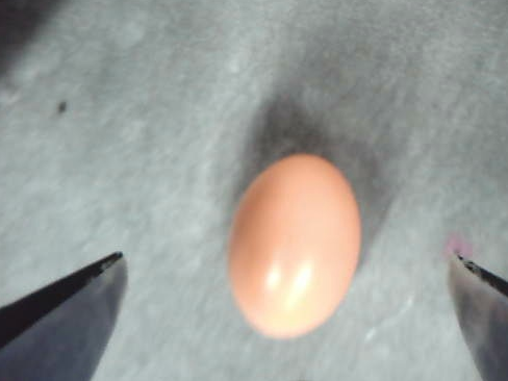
**Judging by the image, how wide do you think the egg at (x=296, y=244) is?**
~4.3 cm.

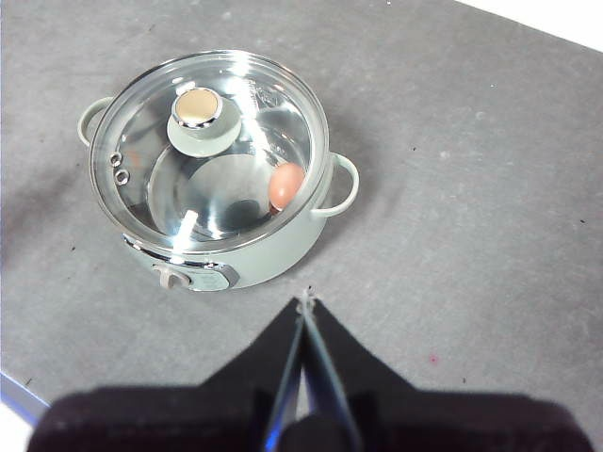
**Judging by the image, how wide do you think the lid at (x=210, y=141) is?**
~23.4 cm.

